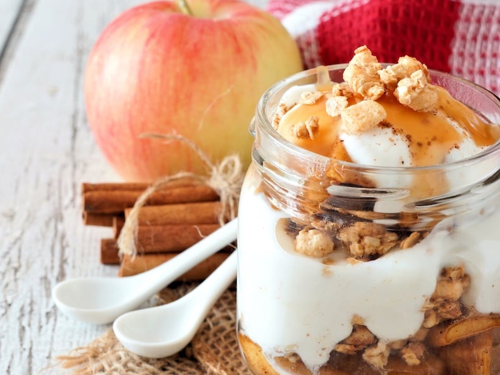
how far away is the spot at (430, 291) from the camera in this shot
roughly 34.4 cm

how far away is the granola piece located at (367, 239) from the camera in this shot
roughly 34.3 cm

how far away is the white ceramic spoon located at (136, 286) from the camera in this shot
roughly 42.6 cm

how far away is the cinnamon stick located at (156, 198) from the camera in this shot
roughly 45.2 cm

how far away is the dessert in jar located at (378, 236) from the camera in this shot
roughly 34.4 cm

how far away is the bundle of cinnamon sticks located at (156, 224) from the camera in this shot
roughly 44.2 cm

